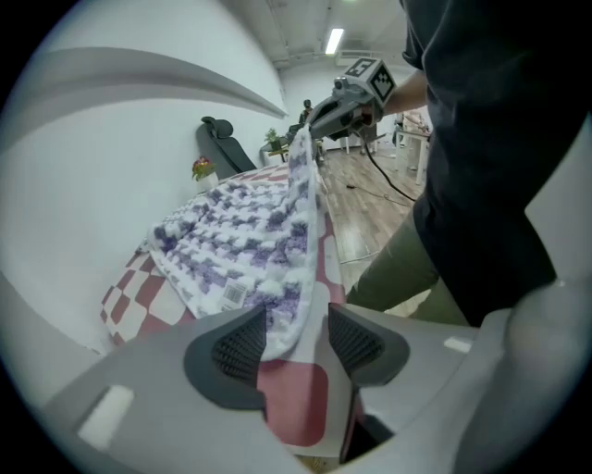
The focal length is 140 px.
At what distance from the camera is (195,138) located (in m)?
0.64

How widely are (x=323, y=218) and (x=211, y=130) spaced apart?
1054 mm

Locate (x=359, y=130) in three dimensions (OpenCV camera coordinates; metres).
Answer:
(0.129, -0.215, 0.232)

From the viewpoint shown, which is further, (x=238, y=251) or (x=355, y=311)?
(x=238, y=251)

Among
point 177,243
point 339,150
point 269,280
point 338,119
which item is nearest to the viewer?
point 269,280

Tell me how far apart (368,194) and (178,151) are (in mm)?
1982

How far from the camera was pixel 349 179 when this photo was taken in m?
2.21

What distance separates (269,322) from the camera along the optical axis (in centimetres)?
12.4

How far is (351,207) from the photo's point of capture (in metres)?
1.57

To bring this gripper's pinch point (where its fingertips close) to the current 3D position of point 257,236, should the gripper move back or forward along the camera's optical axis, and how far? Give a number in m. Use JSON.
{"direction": "forward", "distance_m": 0.098}

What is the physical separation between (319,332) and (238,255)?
14.6cm

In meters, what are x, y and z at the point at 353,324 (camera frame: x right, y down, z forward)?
(0.031, 0.048, 0.065)

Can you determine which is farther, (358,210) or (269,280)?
(358,210)

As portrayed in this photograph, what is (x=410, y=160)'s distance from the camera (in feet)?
6.50

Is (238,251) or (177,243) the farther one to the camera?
(177,243)

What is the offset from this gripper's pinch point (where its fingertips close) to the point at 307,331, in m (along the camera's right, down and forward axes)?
(0.001, 0.027, -0.008)

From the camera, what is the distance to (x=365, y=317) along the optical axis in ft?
0.21

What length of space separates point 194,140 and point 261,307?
3.329ft

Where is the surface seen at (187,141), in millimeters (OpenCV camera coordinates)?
(-619, -538, 582)

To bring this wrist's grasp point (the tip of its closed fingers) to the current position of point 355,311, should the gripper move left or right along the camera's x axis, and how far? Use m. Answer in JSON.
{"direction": "right", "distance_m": 0.028}

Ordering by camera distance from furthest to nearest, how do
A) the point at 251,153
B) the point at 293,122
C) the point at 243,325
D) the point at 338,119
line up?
the point at 293,122 → the point at 251,153 → the point at 338,119 → the point at 243,325

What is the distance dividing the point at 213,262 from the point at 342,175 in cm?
269.4

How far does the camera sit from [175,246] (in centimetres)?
23.7

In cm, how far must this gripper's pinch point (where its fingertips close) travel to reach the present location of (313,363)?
5.1

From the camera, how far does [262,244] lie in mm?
194

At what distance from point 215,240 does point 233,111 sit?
5.069 feet

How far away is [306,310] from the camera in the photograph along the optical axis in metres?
0.11
